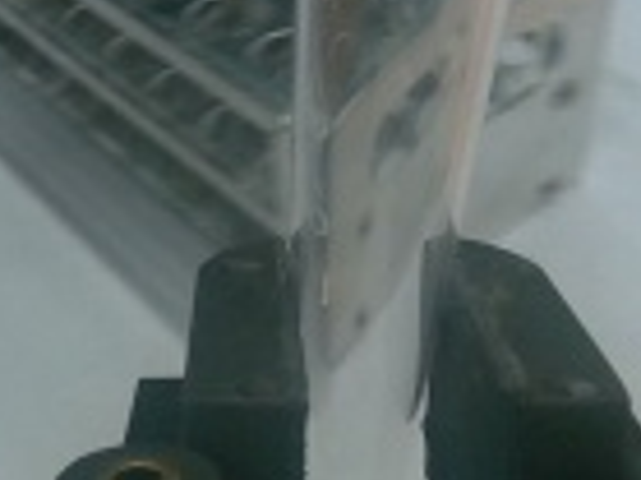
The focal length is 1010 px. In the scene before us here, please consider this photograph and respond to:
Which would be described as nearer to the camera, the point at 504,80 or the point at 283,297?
the point at 283,297

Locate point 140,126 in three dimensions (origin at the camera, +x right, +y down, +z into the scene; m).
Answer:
(-0.048, -0.030, 0.272)

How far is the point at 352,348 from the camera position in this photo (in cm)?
8.9

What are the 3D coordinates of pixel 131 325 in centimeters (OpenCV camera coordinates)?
(-5.0, 2.3, 26.1)

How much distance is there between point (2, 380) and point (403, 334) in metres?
0.19

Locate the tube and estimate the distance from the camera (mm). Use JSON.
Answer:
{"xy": [398, 80], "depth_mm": 74}

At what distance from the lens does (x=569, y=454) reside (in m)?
0.08

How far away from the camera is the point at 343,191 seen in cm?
7.9

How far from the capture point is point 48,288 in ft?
0.90

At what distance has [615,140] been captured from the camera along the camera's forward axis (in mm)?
304

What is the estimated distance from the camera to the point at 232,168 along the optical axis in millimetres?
233

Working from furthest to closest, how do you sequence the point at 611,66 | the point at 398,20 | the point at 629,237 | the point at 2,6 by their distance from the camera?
the point at 611,66 → the point at 2,6 → the point at 629,237 → the point at 398,20

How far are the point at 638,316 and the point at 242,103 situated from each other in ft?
0.38

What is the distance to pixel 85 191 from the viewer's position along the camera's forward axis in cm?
30.3

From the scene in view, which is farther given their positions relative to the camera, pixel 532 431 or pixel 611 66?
pixel 611 66

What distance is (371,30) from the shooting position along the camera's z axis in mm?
72

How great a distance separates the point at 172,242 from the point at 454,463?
0.665 ft
